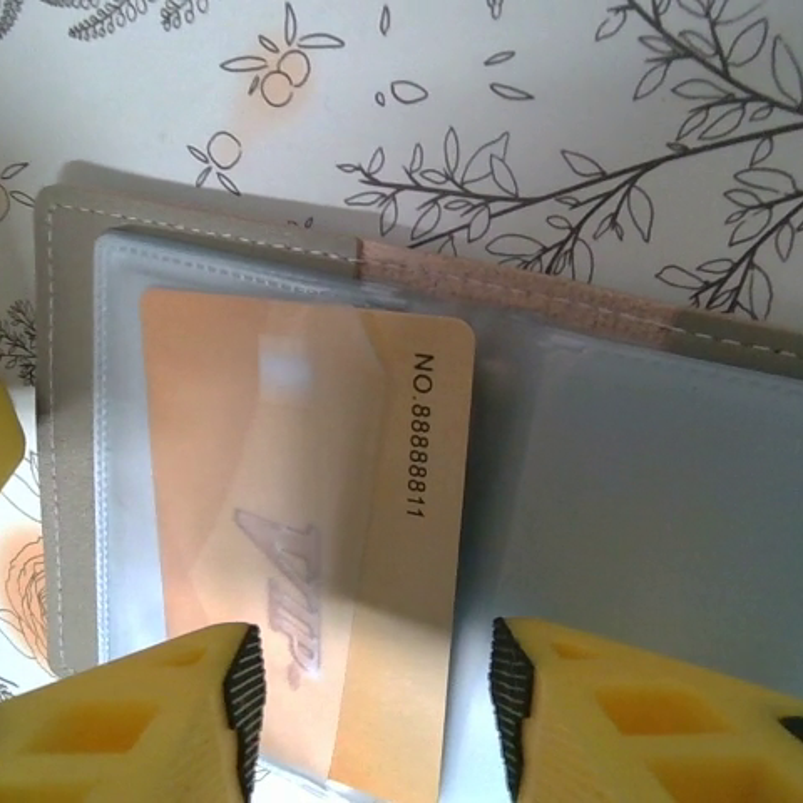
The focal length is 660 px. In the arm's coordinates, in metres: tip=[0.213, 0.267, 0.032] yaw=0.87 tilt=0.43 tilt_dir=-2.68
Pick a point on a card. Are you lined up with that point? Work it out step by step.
Card: at (310, 422)
Where the gripper would land: (397, 619)
Error right in the image ≈ -0.012 m
Error up in the image ≈ 0.030 m
Image right, in the arm's axes = (cos(yaw), sin(yaw)) = (cos(0.87), sin(0.87)) = (0.645, 0.764)
Image up, in the arm's axes = (-sin(yaw), cos(yaw)) = (-0.764, 0.645)
Move = error right × image right + error up × image up = -0.012 × (0.645, 0.764) + 0.030 × (-0.764, 0.645) = (-0.031, 0.010) m
Target = tip + move = (0.213, 0.267) + (-0.031, 0.010) = (0.182, 0.277) m
Distance to move = √((-0.031)² + 0.010²) = 0.033 m
Lined up (within 0.02 m)? 0.033 ≥ 0.02, so no
